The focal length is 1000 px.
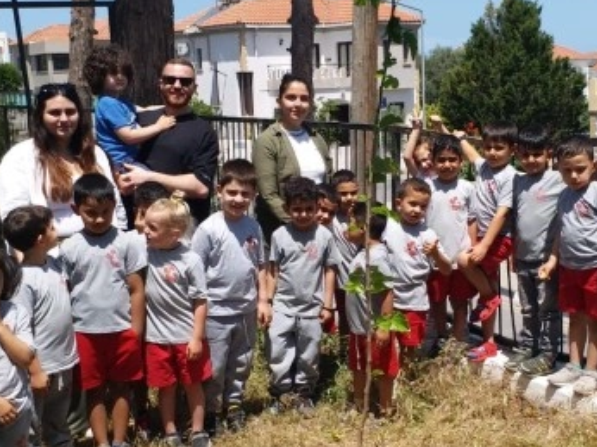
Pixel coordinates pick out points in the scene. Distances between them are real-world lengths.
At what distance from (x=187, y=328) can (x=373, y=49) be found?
3.94m

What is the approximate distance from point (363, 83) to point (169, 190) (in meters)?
3.53

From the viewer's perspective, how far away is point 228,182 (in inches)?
201

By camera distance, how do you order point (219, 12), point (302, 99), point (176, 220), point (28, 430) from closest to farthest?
point (28, 430) → point (176, 220) → point (302, 99) → point (219, 12)

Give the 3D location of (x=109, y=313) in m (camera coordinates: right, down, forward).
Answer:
(-0.88, 0.42, 4.73)

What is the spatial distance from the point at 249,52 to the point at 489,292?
173ft

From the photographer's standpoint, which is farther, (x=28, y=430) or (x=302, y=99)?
(x=302, y=99)

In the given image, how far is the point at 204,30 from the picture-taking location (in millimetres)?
59142

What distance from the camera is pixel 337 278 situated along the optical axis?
5.40 metres

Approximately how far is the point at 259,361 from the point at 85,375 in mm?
1624

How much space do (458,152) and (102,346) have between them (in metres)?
2.27

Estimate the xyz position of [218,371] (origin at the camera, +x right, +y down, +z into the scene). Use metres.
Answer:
(-0.40, 0.75, 5.09)

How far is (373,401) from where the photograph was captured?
5362 millimetres

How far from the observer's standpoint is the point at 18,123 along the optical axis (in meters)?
16.7

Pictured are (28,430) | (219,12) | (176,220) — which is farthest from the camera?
(219,12)

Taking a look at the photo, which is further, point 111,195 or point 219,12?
point 219,12

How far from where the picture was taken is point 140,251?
4794 millimetres

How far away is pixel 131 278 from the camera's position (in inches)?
188

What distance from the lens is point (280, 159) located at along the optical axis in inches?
225

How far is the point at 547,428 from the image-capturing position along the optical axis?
4.83 m

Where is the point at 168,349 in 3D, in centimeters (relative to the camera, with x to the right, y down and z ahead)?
(-63, 61, 489)

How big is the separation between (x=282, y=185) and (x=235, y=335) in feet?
3.05

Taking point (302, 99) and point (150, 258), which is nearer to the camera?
point (150, 258)
